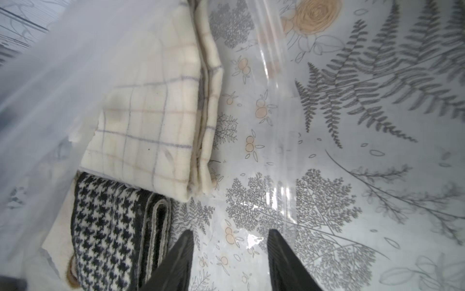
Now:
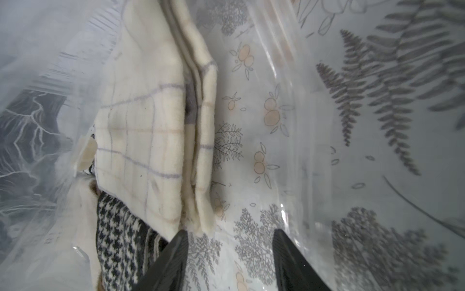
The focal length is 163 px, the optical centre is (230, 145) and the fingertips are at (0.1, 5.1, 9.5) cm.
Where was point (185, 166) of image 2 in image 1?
[194, 141]
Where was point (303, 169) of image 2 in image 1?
[280, 147]
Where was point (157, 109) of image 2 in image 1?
[171, 95]
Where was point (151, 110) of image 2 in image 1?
[163, 95]
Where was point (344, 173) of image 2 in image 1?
[304, 149]
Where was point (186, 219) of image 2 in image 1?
[190, 182]
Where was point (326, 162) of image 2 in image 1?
[295, 142]
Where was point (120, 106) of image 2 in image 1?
[121, 89]
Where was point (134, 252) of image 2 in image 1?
[130, 220]
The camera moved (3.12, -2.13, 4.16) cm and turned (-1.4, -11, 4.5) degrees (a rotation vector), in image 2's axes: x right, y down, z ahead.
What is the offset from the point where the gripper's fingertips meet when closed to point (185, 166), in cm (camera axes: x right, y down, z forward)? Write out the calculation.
Match in image 1: (194, 141)
Lens distortion: small
Corrected for the turn = (194, 141) rotated by (1.4, 11, -4.5) degrees = (225, 139)
Parallax in x = 225 - 185 = 40 px
Pixels from centre = 225 - 230 = -5 px
Depth = (focal length · move right - pixels from centre · move ahead) / parallax = (163 · 3.12 - (-5) · 4.16) / 40 = (508.56 - (-20.8)) / 40 = 529.36 / 40 = 13.2 cm
Right of the camera = (x - centre x) · depth / focal length = (185 - 230) · 13.2 / 163 = -3.6 cm
Down from the camera = (y - centre y) · depth / focal length = (166 - 145) · 13.2 / 163 = 1.7 cm
Offset = (right, down, depth) - fingertips = (-3.6, 1.7, 13.2) - (0.1, 5.1, 9.5) = (-3.7, -3.4, 3.7) cm
Between the fingers? no
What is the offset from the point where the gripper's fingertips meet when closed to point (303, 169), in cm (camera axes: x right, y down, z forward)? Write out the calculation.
Match in image 1: (280, 147)
Lens distortion: small
Corrected for the turn = (280, 147) rotated by (1.4, 11, -4.5) degrees = (317, 137)
Parallax in y = 137 - 169 = -32 px
Pixels from centre = 137 - 145 = -8 px
Depth = (focal length · move down - pixels from centre · move ahead) / parallax = (163 · (-2.13) - (-8) · 4.16) / (-32) = (-347.19 - (-33.28)) / (-32) = -313.91 / (-32) = 9.8 cm
Right of the camera = (x - centre x) · depth / focal length = (303 - 230) · 9.8 / 163 = 4.4 cm
Down from the camera = (y - centre y) · depth / focal length = (169 - 145) · 9.8 / 163 = 1.4 cm
Offset = (right, down, depth) - fingertips = (4.4, 1.4, 9.8) - (0.1, 5.1, 9.5) = (4.3, -3.7, 0.3) cm
Between the fingers? no
